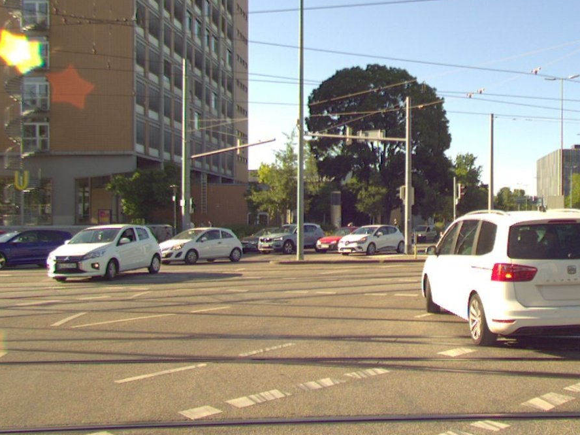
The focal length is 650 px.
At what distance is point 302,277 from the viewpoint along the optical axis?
19.3 metres

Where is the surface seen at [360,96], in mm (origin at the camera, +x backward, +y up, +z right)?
(-74355, 13536, 8186)

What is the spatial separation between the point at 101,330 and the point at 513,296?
6.19 metres

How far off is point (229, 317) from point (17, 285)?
30.7ft

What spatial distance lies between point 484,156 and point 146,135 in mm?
39445

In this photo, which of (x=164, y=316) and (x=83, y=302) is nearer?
(x=164, y=316)

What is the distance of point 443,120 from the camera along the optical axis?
235 feet

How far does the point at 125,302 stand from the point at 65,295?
2.38 metres

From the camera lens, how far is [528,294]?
22.5 ft

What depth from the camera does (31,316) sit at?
466 inches

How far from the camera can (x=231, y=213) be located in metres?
63.8

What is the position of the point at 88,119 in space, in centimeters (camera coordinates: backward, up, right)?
(-6125, 862, -1789)

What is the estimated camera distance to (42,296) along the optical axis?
49.7 feet

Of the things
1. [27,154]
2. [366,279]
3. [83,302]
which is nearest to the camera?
[83,302]

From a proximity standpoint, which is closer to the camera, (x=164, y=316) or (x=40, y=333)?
(x=40, y=333)

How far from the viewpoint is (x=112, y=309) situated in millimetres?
12435

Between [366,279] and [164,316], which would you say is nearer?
[164,316]

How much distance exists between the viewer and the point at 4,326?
10.7m

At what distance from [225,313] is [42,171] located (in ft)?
181

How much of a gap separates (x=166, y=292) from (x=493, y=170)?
23.4 metres

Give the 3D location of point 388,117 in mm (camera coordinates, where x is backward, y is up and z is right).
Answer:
(-77032, 11568, 11873)

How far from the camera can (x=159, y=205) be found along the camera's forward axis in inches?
2302

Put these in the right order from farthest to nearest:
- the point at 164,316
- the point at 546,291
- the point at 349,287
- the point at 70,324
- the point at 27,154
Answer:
1. the point at 27,154
2. the point at 349,287
3. the point at 164,316
4. the point at 70,324
5. the point at 546,291
